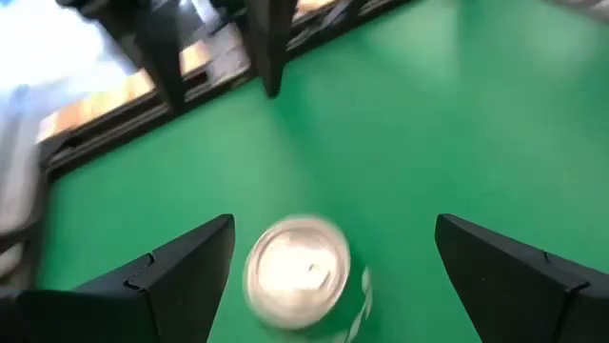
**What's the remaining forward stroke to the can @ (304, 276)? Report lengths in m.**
Approx. 0.020 metres.

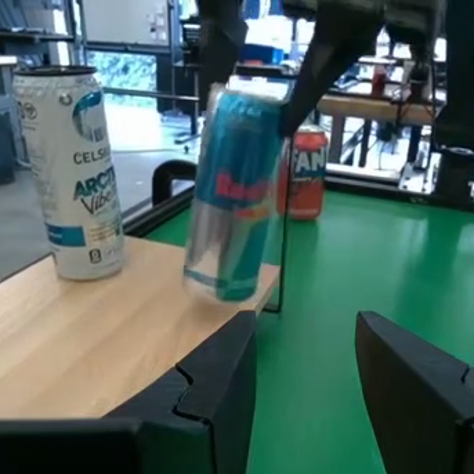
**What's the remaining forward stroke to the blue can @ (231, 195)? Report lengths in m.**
Approx. 0.182 metres.

